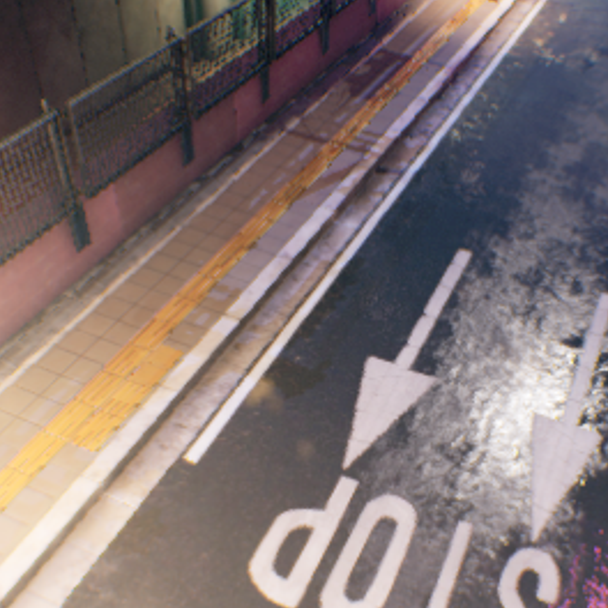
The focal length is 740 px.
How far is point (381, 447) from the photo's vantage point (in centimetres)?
794

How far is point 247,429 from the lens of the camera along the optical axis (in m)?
8.13

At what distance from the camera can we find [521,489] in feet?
24.6

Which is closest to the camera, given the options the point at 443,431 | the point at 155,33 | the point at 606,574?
the point at 606,574

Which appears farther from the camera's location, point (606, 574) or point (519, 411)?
point (519, 411)

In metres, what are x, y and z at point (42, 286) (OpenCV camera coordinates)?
(-3.02, -0.14, 9.09)

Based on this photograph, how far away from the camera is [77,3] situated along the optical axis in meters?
23.7

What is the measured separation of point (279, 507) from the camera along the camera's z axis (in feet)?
24.1

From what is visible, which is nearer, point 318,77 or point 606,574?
point 606,574

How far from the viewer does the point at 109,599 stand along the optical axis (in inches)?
259

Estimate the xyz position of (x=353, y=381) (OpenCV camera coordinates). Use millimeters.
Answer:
(618, 956, 8727)

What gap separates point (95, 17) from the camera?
80.7ft

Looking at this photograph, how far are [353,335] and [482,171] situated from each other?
4.80 m

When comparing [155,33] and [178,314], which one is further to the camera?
[155,33]

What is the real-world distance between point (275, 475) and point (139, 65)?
509 centimetres

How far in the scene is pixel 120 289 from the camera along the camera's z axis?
964cm

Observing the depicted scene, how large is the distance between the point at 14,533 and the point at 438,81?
11.4m

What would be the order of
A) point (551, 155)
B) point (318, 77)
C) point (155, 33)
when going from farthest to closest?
point (155, 33) > point (318, 77) > point (551, 155)

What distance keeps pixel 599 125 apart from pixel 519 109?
1562 mm

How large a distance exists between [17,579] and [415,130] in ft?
33.0

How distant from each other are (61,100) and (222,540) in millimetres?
20106

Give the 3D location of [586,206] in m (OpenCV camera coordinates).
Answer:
(4.63, -1.55, 11.84)

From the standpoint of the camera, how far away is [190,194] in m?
11.3
